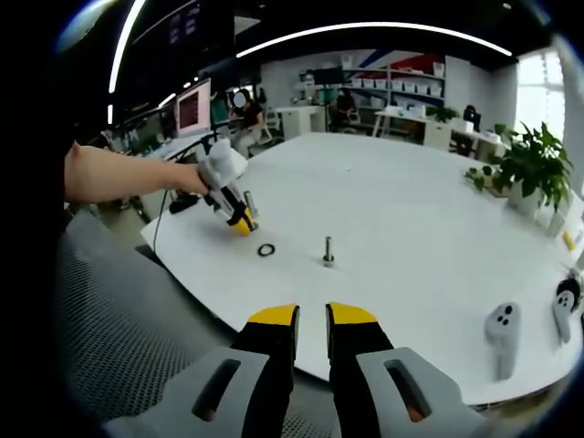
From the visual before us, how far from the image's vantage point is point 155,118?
10.814ft

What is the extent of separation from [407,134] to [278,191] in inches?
169.37

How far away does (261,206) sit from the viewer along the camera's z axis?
50.7 centimetres

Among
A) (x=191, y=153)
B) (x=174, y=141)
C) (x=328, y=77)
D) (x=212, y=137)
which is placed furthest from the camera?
(x=328, y=77)

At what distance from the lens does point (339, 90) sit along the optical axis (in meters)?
4.393

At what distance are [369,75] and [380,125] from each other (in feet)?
5.094

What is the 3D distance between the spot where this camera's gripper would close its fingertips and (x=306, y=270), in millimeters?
202

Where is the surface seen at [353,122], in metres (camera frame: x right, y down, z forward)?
(1.173, -2.378, 4.277)

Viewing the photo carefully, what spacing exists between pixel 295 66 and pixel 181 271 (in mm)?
6424

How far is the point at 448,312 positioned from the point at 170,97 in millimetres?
6273

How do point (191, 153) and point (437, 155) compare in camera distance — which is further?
point (191, 153)

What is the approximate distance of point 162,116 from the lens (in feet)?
11.302

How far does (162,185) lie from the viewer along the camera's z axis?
275 millimetres

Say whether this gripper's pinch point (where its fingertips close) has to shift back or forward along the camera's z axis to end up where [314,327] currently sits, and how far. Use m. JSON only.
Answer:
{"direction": "forward", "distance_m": 0.113}

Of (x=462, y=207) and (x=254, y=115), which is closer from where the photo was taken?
(x=462, y=207)

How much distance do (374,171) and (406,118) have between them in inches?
98.61

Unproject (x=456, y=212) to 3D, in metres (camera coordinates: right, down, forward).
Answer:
(0.417, -0.018, 0.417)

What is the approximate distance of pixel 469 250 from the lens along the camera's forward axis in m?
0.307

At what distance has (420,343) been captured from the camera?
0.192 meters

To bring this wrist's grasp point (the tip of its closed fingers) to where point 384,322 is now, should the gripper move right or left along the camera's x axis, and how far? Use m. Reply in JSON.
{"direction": "right", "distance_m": 0.101}

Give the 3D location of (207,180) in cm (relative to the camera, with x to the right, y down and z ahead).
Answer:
(-17.7, -6.9, 30.9)

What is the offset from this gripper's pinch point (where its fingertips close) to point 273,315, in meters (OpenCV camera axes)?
(-0.028, -0.006, -0.039)

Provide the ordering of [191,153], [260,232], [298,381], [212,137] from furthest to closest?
[191,153]
[212,137]
[260,232]
[298,381]

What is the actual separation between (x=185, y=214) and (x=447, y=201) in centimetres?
80.0

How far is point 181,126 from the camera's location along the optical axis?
2.529ft

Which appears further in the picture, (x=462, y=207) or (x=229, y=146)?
(x=462, y=207)

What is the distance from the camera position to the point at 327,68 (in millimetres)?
3156
